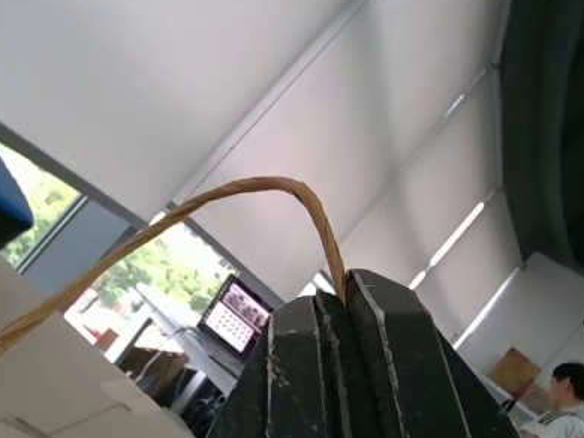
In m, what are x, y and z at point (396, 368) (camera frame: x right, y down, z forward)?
(0.012, 0.017, 0.066)

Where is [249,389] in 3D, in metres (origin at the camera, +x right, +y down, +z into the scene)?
(-0.005, 0.020, 0.068)

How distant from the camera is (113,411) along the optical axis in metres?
0.58

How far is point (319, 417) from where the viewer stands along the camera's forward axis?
0.06m

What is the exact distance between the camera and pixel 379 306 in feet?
0.25

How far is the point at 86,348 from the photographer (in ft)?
2.23

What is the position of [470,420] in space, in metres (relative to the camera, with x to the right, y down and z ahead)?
(0.019, 0.022, 0.062)

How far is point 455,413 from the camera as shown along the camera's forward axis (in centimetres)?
6.2

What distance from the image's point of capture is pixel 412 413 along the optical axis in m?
0.06

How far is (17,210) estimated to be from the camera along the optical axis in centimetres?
50.7

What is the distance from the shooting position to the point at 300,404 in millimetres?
64

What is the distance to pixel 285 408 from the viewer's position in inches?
2.49
